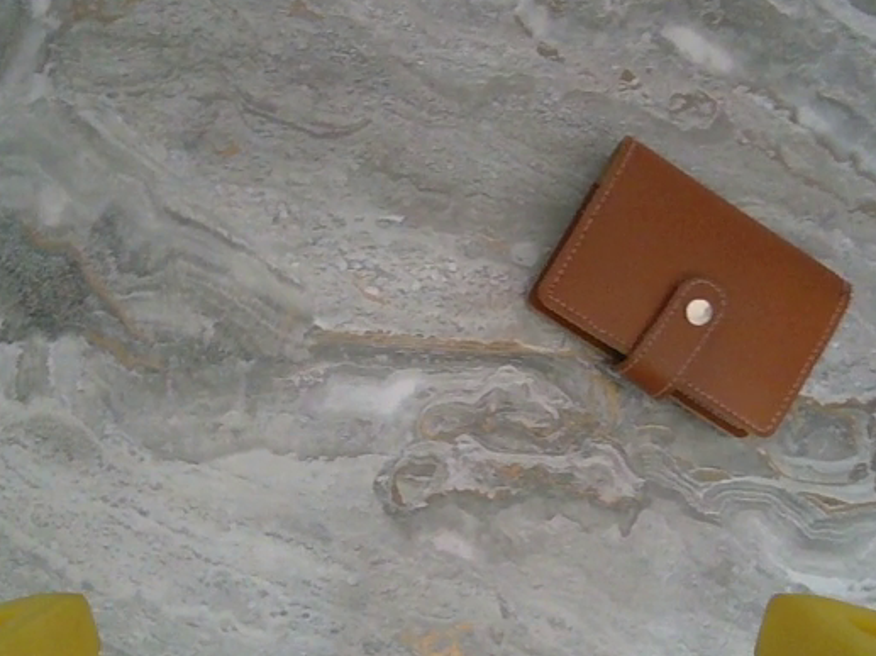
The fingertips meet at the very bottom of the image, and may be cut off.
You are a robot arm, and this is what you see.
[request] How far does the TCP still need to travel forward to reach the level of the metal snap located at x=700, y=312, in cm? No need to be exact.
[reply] 16
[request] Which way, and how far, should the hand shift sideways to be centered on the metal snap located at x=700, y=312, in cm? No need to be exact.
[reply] 10 to the right
